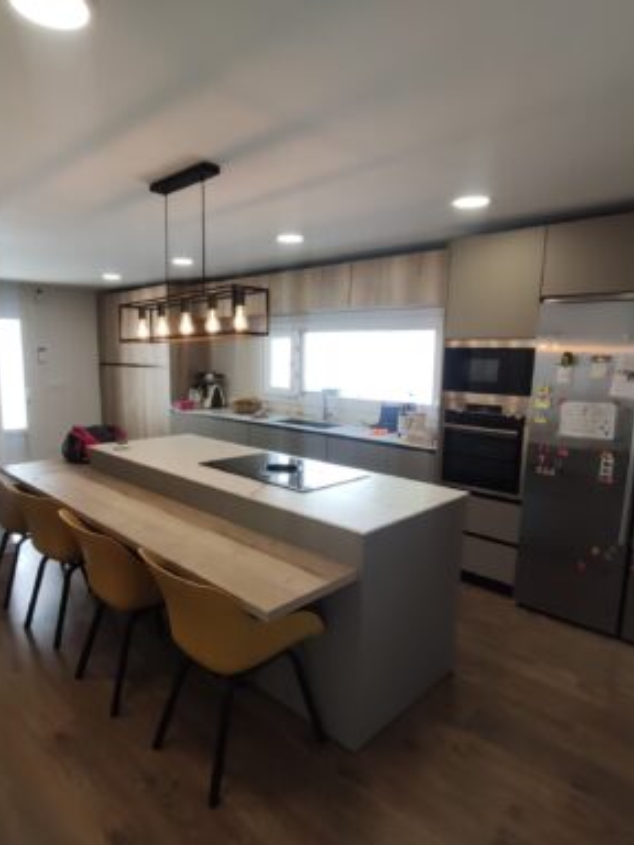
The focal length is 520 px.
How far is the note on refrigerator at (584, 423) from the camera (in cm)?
283.8
